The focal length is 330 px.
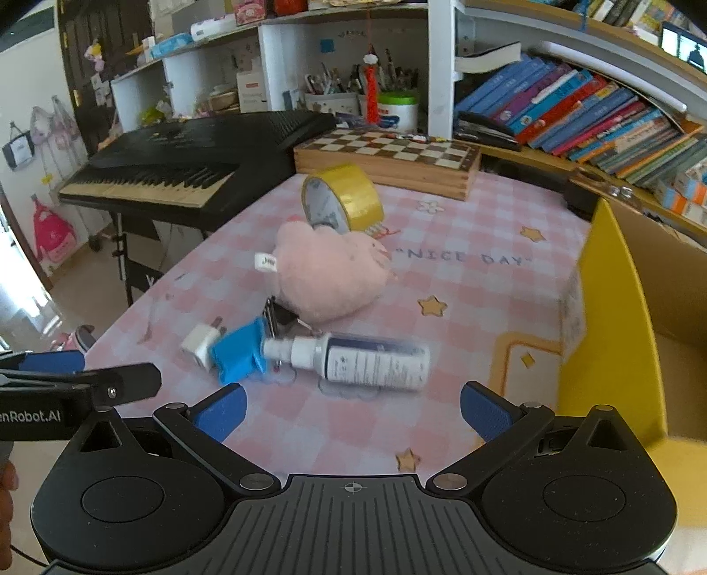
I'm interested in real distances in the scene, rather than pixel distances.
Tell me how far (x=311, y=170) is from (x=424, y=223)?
234mm

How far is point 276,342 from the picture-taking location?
234 millimetres

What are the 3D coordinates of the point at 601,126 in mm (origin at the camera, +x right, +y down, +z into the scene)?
(458, -333, 417)

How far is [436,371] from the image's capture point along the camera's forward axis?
245 millimetres

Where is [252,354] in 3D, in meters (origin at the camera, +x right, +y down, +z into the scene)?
(-0.076, 0.036, 0.234)

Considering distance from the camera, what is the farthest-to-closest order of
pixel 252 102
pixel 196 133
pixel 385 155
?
1. pixel 252 102
2. pixel 196 133
3. pixel 385 155

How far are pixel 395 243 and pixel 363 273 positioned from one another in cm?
12.0

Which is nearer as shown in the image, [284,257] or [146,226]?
[284,257]

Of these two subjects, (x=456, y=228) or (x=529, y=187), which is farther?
(x=529, y=187)

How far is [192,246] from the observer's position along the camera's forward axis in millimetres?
1176

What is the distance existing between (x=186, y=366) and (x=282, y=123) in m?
0.54

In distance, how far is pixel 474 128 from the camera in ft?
1.70

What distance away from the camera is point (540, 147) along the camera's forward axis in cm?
52.5

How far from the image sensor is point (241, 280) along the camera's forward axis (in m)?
0.33

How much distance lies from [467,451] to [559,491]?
0.545 ft

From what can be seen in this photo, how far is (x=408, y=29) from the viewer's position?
1.964ft

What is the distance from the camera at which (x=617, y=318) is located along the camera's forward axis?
15.0cm

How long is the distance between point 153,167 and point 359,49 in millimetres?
603

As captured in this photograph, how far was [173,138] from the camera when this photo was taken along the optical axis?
2.214 ft

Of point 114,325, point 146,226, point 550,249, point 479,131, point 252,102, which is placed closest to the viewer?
point 114,325

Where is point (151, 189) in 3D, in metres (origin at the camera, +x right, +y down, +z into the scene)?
(-0.405, -0.230, 0.534)

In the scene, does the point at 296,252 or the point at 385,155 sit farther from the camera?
the point at 385,155

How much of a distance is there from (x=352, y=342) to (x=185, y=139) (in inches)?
28.45
